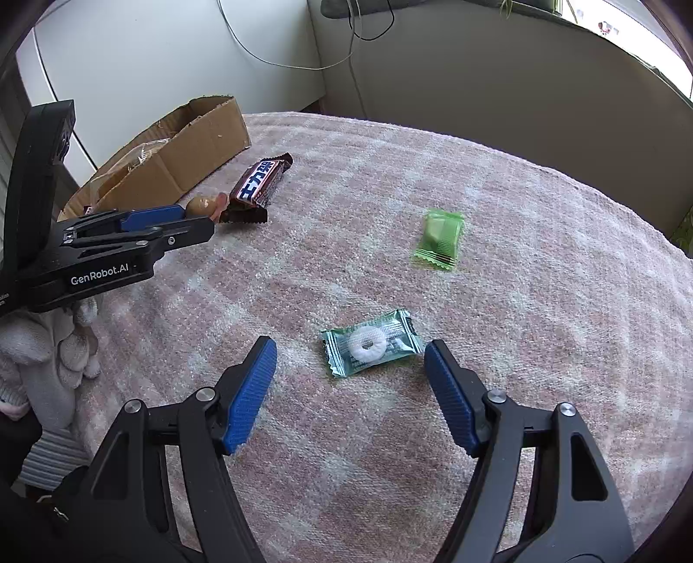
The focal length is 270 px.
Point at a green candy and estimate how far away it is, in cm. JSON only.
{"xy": [438, 238], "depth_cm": 15.3}
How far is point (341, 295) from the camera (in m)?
0.148
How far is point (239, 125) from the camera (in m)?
0.240
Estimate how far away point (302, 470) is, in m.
0.096
